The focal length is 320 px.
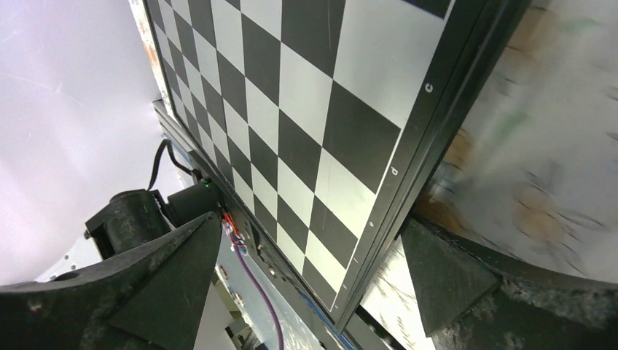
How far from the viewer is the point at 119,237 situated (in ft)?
1.129

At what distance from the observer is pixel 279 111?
0.680ft

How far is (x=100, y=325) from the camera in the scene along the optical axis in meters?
0.066

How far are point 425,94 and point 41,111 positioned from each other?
642 millimetres

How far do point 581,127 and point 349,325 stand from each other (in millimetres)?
235

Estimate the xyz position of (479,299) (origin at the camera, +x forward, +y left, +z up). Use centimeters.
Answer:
(8.0, -4.3, -3.1)

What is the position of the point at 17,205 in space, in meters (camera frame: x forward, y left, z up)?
(0.557, 0.526, -0.049)

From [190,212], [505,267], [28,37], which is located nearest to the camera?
[505,267]

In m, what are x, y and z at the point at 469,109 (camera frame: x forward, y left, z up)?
(0.097, -0.049, 0.022)

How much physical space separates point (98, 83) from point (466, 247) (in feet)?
2.107

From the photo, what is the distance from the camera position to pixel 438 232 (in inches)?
4.40

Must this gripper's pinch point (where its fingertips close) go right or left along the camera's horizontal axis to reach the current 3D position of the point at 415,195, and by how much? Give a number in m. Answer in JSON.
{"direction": "right", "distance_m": 0.043}

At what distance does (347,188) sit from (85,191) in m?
0.641

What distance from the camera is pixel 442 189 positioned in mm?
129

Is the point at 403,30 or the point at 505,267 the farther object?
the point at 403,30

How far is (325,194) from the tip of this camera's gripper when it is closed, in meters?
0.050

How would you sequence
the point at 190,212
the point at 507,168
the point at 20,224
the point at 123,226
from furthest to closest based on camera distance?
the point at 20,224 > the point at 190,212 > the point at 123,226 > the point at 507,168

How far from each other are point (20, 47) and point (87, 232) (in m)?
0.331

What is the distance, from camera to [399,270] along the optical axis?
17.6cm

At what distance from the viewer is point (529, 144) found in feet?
0.310

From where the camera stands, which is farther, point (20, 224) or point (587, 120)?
point (20, 224)

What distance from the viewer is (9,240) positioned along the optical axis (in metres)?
0.578

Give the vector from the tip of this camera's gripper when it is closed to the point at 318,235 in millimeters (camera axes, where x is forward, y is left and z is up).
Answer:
(80, -6, -23)

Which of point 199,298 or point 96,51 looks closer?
point 199,298

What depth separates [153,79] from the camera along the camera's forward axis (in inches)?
23.37

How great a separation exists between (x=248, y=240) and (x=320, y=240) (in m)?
0.206

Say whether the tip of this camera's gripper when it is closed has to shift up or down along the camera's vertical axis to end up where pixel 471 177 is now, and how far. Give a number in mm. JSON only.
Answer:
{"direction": "up", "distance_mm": 19}
